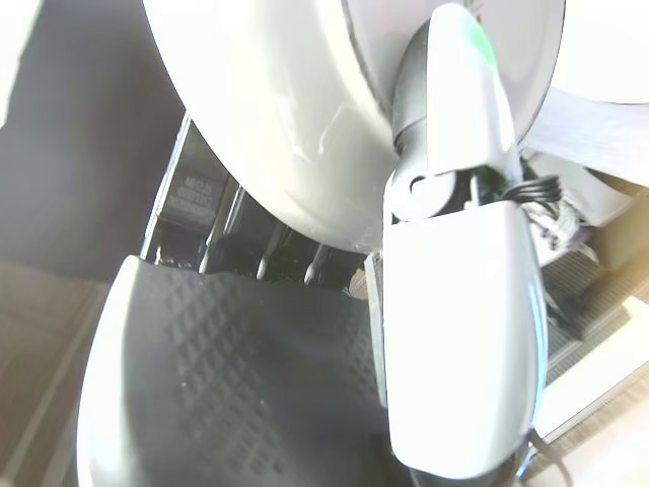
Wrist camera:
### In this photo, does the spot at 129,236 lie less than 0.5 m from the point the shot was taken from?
No

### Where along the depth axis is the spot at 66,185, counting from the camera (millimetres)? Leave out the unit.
791

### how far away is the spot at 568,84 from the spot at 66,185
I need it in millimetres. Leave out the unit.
987

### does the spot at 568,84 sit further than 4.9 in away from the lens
Yes

